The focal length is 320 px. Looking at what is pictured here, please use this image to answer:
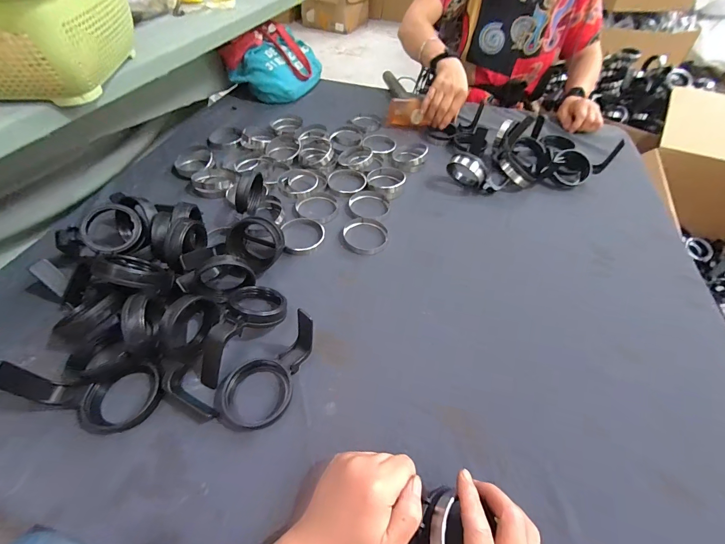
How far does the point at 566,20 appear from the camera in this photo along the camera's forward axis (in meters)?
0.824

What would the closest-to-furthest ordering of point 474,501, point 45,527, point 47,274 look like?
point 474,501 < point 45,527 < point 47,274

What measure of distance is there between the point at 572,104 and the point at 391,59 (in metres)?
2.008

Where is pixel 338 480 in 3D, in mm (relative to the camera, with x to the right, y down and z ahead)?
(-20, 175, 268)

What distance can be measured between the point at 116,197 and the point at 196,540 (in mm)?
437

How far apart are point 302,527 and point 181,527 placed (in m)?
0.116

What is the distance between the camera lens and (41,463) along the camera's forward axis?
1.045ft

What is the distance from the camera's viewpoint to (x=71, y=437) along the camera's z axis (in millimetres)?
333

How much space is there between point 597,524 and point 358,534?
0.791 ft

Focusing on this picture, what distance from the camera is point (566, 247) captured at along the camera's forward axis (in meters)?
0.512

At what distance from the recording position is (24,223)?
0.521m

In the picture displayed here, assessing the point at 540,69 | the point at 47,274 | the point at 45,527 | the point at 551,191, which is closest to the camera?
the point at 45,527

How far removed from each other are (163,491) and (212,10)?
82.5 centimetres

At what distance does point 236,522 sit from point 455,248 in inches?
17.07

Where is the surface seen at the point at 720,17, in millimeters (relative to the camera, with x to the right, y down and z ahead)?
(1908, -1358, 1707)

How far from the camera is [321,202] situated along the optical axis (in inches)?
22.02

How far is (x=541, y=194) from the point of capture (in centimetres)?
60.6

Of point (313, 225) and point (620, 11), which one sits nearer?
point (313, 225)

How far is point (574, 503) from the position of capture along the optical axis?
0.309m

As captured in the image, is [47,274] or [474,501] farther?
[47,274]

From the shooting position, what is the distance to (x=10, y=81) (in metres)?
0.355

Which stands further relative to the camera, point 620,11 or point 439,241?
point 620,11

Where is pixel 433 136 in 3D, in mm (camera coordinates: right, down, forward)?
(158, -302, 716)
